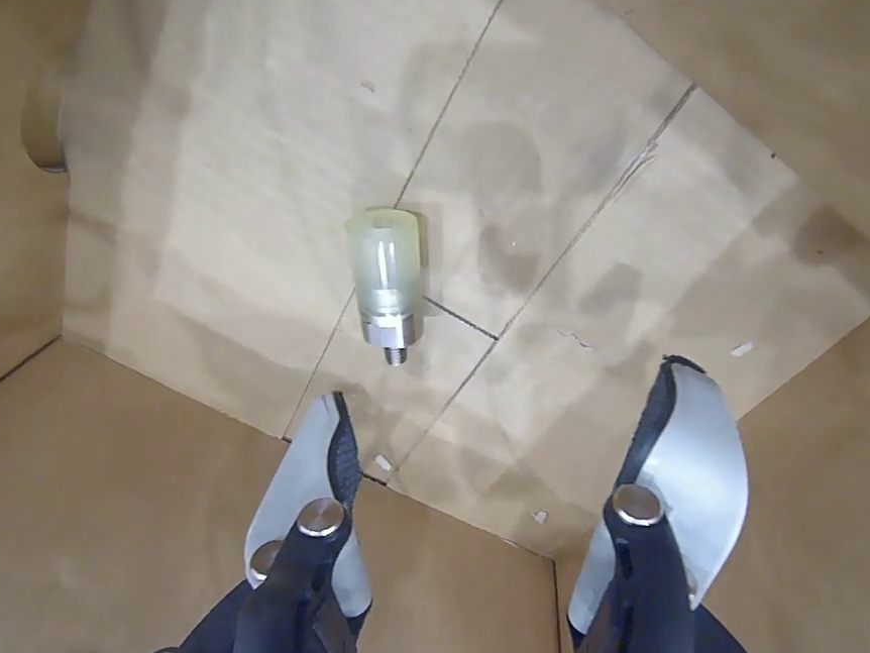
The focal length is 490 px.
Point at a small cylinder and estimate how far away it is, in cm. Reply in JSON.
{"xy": [385, 263], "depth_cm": 17.2}
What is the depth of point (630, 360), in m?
0.209
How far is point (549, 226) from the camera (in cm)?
17.6
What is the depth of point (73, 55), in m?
0.147
